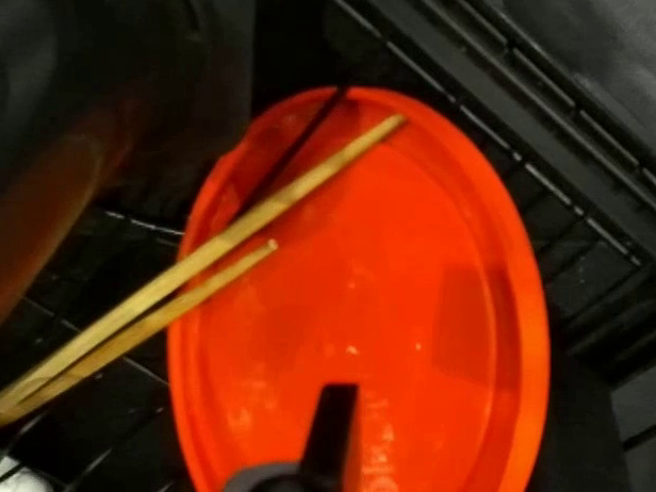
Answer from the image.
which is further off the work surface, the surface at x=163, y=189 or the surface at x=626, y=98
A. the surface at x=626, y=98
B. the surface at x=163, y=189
B
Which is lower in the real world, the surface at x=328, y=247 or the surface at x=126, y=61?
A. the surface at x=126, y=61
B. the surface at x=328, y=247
B
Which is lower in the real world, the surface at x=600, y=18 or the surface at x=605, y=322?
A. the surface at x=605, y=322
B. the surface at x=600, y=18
B
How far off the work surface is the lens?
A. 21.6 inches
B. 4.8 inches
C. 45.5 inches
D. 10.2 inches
D
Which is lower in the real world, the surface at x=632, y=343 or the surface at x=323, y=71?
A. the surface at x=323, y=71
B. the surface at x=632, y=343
A
